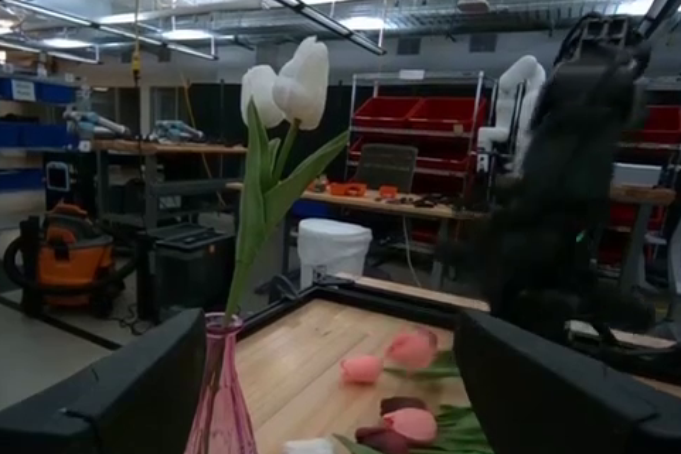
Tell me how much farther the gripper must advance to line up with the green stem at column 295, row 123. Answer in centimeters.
16.8
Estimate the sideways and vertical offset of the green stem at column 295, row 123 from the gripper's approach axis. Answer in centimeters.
left: 1.1, up: 3.6
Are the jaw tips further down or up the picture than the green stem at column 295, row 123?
down
